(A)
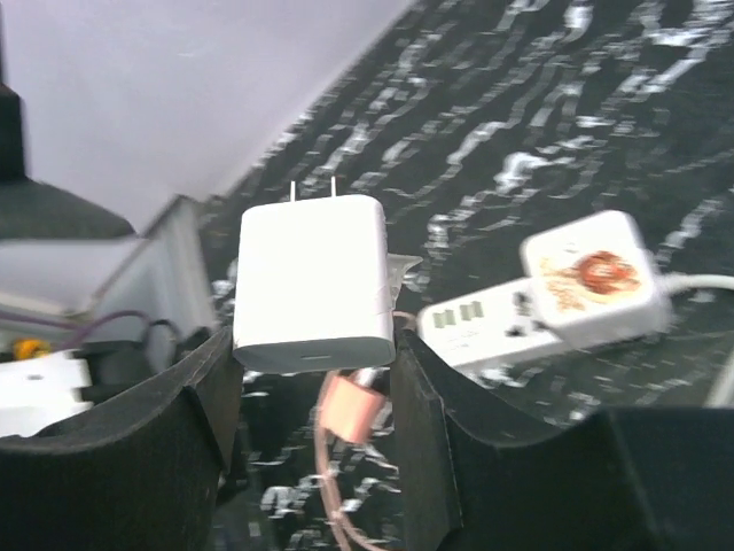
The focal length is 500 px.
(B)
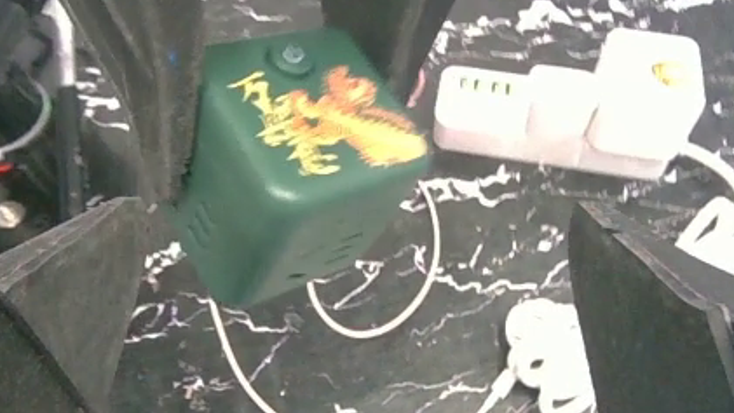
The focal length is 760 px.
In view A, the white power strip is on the right.
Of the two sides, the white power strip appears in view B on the right.
